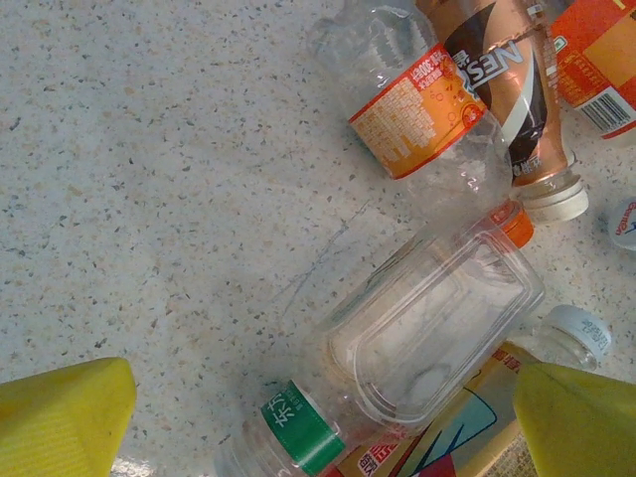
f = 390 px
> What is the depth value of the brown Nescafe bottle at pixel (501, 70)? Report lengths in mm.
195 mm
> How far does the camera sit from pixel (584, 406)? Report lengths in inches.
2.8 in
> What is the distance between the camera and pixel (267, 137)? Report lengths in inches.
8.6 in
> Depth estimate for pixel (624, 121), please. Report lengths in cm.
21.9 cm
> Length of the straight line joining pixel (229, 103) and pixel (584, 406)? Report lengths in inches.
8.1 in
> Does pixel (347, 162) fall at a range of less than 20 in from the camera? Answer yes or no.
yes
